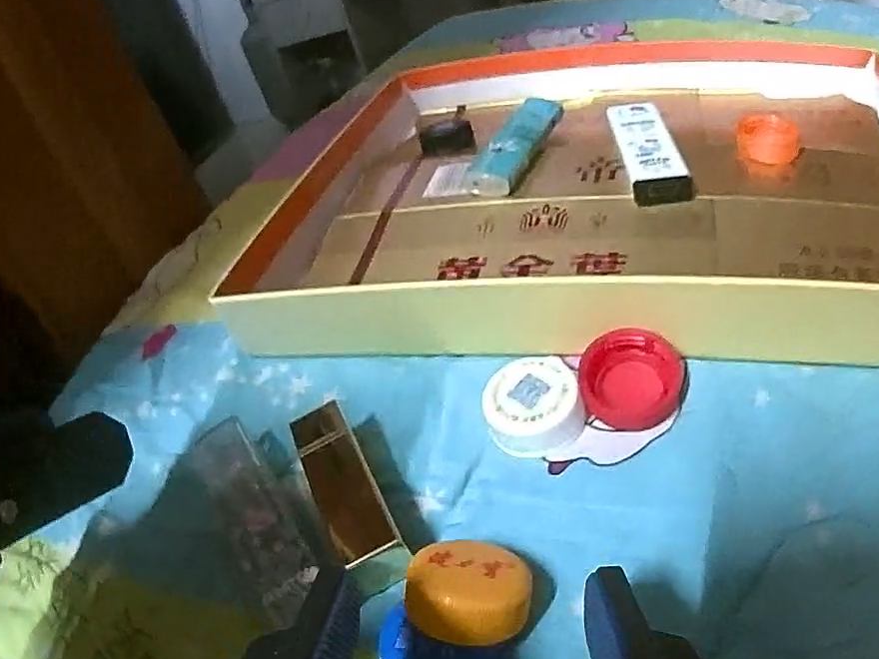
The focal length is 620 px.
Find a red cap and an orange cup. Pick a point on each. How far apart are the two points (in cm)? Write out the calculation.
Red cap: pixel (628, 374), depth ≈ 18.2 cm
Orange cup: pixel (767, 140), depth ≈ 23.3 cm
Offset in the image plane ≈ 14.0 cm
Depth offset = 23.3 − 18.2 = 5.1 cm
Distance = √(offset in the image plane² + depth offset²) = √(14.0² + 5.1²) = 14.9 cm
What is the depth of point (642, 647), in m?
0.09
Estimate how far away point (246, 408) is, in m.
0.22
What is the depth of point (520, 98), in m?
0.34
